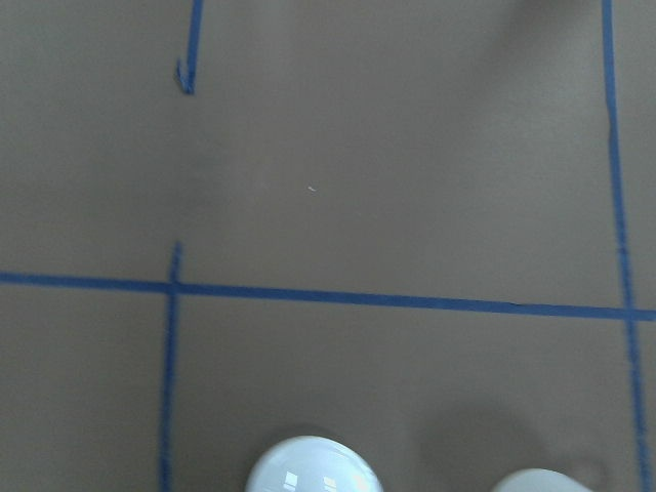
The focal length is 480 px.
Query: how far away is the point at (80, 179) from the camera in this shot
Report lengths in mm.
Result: Around 448 mm
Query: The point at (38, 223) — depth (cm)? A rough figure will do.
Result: Around 44 cm
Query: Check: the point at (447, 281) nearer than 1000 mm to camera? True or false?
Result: True
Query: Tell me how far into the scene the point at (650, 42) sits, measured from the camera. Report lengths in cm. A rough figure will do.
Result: Around 45 cm
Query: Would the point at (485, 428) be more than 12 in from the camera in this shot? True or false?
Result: True
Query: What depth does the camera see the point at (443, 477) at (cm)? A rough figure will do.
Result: Around 40 cm
